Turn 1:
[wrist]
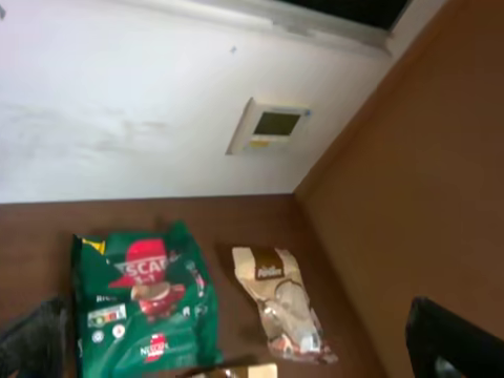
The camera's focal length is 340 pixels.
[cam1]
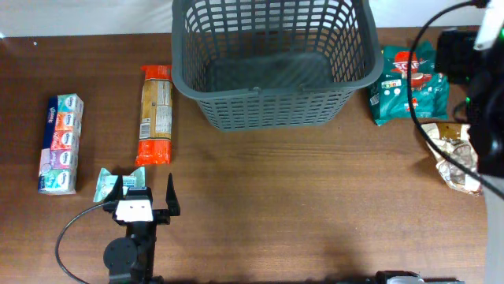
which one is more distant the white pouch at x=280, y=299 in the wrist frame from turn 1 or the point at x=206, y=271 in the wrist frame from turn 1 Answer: The white pouch at x=280, y=299 in the wrist frame from turn 1.
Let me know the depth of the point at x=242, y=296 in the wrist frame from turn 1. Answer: 61.1 centimetres.
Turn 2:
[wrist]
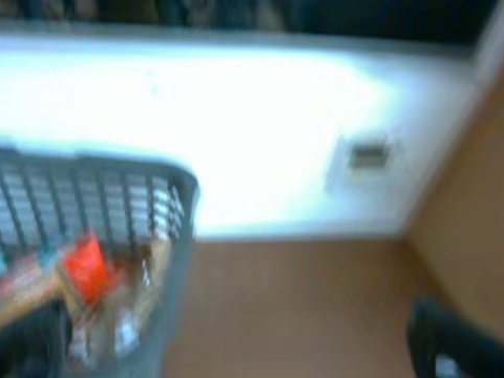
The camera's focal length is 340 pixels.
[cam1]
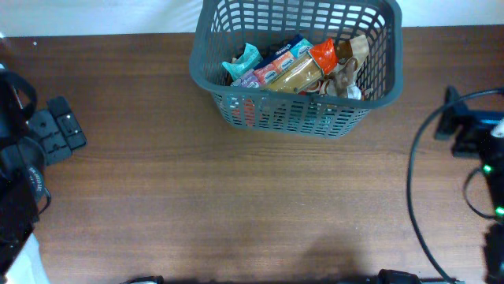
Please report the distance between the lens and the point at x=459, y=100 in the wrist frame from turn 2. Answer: 63.8 centimetres.
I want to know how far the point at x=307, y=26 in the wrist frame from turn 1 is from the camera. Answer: 52.4 centimetres.
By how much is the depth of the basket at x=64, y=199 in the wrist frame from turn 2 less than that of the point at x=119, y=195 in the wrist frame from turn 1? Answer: 14.0 centimetres.
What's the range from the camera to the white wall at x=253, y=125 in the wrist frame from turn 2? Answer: 60.4 centimetres.
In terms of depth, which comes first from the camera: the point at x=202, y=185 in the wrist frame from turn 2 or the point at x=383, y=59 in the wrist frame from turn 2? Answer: The point at x=383, y=59 in the wrist frame from turn 2.
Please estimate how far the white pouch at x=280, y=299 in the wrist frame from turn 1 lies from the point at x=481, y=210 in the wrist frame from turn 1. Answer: 34.5 centimetres.
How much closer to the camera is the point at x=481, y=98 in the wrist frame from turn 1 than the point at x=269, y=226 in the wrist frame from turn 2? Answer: 26.0 centimetres.
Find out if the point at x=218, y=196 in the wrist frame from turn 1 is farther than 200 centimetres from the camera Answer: No.
